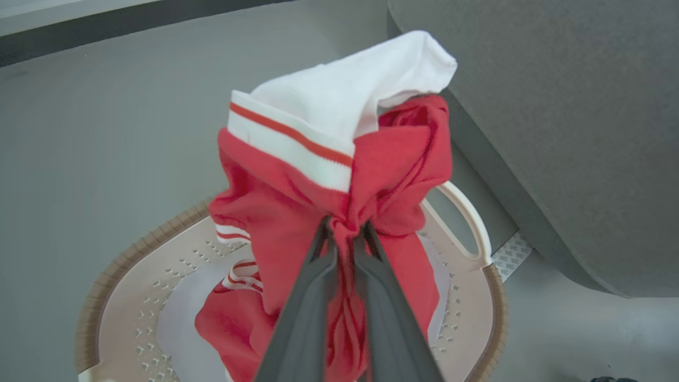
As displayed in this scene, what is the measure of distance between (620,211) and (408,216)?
0.306m

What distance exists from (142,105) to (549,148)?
55.1 centimetres

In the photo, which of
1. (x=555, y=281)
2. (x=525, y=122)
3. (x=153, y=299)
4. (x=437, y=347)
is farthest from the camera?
(x=555, y=281)

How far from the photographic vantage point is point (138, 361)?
7.22 inches

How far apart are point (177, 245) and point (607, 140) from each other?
408 mm

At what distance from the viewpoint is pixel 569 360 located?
0.390 metres

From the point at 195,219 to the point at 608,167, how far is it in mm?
393

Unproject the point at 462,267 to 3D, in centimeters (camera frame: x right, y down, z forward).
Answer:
(12.2, 6.4, 25.5)

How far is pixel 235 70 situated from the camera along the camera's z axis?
0.434 meters

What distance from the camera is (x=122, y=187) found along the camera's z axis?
33.3 cm

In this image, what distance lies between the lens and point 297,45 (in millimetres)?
483

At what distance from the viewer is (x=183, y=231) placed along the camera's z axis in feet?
0.649

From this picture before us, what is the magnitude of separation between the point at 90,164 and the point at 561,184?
1.965ft

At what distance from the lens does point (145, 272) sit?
0.634 feet

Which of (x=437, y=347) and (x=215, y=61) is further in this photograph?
(x=215, y=61)

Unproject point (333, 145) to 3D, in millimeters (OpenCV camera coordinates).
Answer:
(-2, -20, 91)

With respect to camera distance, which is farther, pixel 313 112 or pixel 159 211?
pixel 159 211

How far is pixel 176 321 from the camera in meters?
0.236

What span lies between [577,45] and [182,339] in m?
0.463

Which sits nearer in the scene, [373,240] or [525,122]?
[373,240]

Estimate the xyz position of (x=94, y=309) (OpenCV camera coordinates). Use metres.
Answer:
(-0.162, 0.071, 0.163)

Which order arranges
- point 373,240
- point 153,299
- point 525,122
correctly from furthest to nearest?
point 525,122, point 153,299, point 373,240

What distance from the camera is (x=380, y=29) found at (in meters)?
0.547
